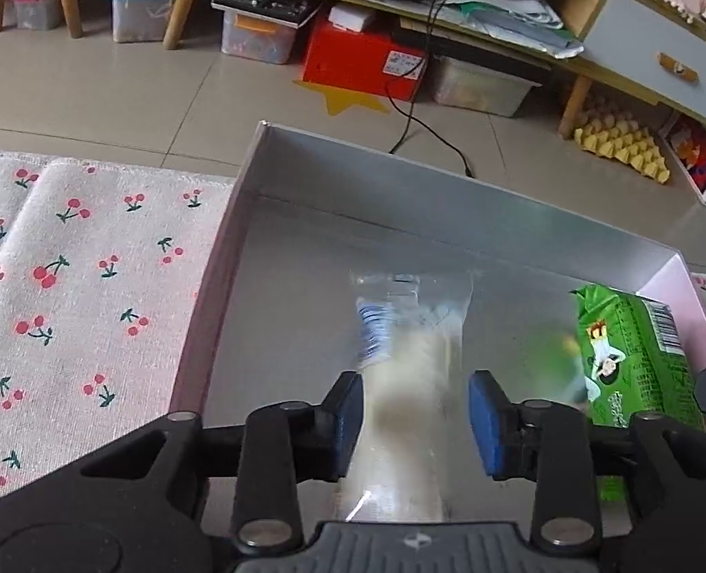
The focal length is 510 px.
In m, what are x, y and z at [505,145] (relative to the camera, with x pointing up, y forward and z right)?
(0.282, 0.962, 0.301)

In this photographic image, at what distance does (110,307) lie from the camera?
0.195 meters

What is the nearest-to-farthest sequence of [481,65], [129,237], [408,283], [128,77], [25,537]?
[25,537] → [129,237] → [408,283] → [128,77] → [481,65]

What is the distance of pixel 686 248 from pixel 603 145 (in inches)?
11.93

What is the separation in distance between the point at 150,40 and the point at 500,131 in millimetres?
745

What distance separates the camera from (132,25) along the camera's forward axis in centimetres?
84.7

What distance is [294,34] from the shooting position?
2.904 feet

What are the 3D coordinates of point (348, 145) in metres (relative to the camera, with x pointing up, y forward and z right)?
(0.063, 0.223, -0.003)

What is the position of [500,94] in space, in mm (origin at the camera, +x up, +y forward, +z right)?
(397, 972, 299)

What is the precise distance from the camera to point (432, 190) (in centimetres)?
24.0

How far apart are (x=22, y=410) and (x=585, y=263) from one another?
0.285m

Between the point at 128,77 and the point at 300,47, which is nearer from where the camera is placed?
the point at 128,77

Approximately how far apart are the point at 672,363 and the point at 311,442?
18.1 cm

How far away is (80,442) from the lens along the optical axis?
16.0 cm

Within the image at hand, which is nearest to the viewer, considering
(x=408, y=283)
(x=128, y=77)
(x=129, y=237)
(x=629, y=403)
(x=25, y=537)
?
(x=25, y=537)

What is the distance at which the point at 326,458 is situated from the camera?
0.103m

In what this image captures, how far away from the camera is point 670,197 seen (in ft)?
3.433

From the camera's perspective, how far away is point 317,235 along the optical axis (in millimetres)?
243

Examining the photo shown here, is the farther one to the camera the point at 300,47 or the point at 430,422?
the point at 300,47

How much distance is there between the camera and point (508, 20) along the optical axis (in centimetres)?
79.1

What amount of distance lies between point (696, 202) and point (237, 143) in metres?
1.096

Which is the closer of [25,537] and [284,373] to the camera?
[25,537]

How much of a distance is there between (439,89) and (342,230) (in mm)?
819
